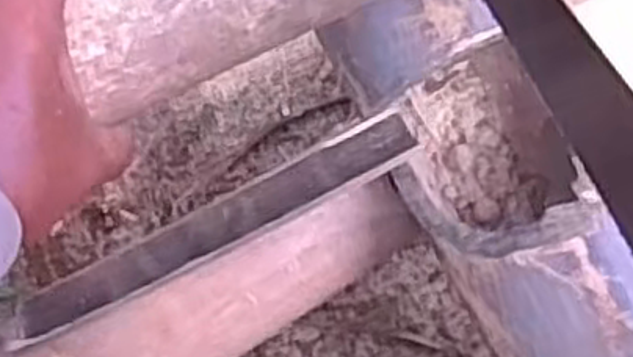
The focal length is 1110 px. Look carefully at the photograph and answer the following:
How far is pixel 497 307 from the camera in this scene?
1.639 ft

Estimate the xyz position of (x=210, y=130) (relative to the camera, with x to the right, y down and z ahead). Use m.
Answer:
(-0.062, -0.028, 0.645)

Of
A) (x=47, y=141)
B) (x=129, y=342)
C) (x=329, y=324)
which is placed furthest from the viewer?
(x=329, y=324)

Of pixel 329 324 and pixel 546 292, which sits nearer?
pixel 546 292

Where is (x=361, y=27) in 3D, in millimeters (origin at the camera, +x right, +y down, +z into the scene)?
(20, -69, 510)

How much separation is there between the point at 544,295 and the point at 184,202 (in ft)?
0.738

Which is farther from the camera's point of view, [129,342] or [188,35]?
[129,342]

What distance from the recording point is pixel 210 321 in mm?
546

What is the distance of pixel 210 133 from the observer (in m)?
0.644

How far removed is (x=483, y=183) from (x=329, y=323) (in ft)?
0.412

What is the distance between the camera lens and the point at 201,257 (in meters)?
0.516

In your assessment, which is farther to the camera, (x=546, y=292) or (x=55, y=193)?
(x=546, y=292)

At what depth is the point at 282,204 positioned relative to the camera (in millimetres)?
518

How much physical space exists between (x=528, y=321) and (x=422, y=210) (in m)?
0.074

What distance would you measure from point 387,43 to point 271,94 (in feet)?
0.536

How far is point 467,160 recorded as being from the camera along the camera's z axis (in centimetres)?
55.8

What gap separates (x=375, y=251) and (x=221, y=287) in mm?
85

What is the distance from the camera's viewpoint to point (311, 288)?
1.850 feet

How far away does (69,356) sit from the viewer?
0.525 meters

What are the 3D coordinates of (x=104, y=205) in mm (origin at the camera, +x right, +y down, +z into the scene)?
(-121, 16, 622)

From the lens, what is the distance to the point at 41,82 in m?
0.392

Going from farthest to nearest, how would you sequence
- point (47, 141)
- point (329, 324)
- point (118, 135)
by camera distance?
point (329, 324) > point (118, 135) > point (47, 141)
